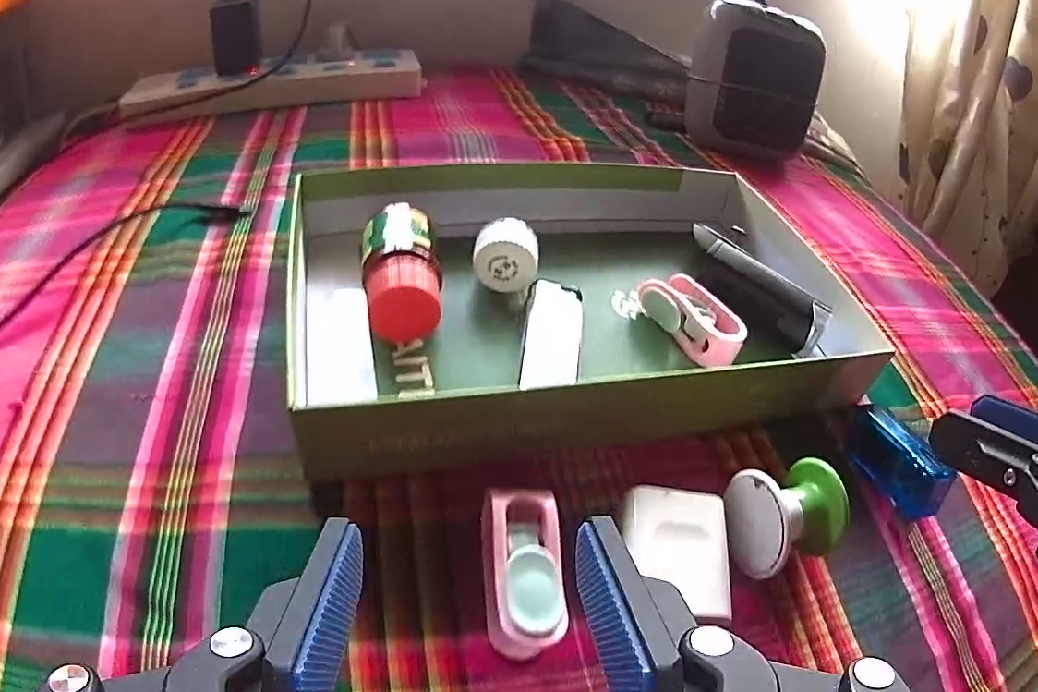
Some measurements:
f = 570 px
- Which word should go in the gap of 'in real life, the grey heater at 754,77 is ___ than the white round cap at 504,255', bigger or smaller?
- Bigger.
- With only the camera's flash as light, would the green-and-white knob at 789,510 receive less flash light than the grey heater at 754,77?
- No.
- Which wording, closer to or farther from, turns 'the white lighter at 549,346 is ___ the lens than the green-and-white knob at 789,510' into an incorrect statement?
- Closer to.
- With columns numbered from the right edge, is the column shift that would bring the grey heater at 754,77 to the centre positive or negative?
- Positive.
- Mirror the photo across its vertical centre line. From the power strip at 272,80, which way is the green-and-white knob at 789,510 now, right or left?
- Left.
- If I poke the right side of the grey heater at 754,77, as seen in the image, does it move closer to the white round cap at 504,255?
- Yes.
